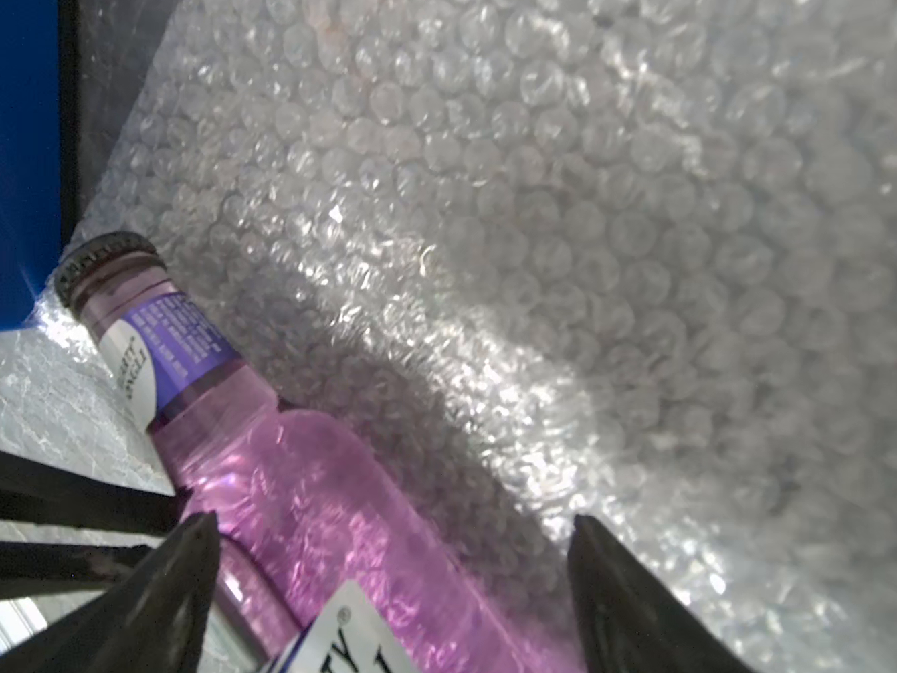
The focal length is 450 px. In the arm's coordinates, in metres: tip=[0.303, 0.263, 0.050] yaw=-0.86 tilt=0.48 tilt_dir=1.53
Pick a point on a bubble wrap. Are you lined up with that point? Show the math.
Bubble wrap: at (594, 170)
Spot straight below the gripper: (452, 445)
Gap right in the image ≈ 0.034 m
Gap up in the image ≈ 0.072 m
Image right, in the arm's axes = (cos(yaw), sin(yaw)) = (cos(-0.86), sin(-0.86)) = (0.652, -0.758)
Image up, in the arm's axes = (-sin(yaw), cos(yaw)) = (0.758, 0.652)
Move = gap right · image right + gap up · image up = 0.034 · (0.652, -0.758) + 0.072 · (0.758, 0.652) = (0.077, 0.021) m
Goal = tip + move = (0.303, 0.263) + (0.077, 0.021) = (0.380, 0.284) m
Length of the move = √(0.077² + 0.021²) = 0.080 m
Lined up (within 0.02 m)? 0.080 ≥ 0.02, so no
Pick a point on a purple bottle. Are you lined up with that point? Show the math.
Purple bottle: at (318, 521)
Spot straight below the gripper: (452, 445)
Gap right in the image ≈ -0.026 m
Gap up in the image ≈ -0.009 m
Image right, in the arm's axes = (cos(yaw), sin(yaw)) = (cos(-0.86), sin(-0.86)) = (0.652, -0.758)
Image up, in the arm's axes = (-sin(yaw), cos(yaw)) = (0.758, 0.652)
Move = gap right · image right + gap up · image up = -0.026 · (0.652, -0.758) + (-0.009) · (0.758, 0.652) = (-0.024, 0.014) m
Goal = tip + move = (0.303, 0.263) + (-0.024, 0.014) = (0.279, 0.277) m
Length of the move = √((-0.024)² + 0.014²) = 0.028 m
Lined up (within 0.02 m)? 0.028 ≥ 0.02, so no
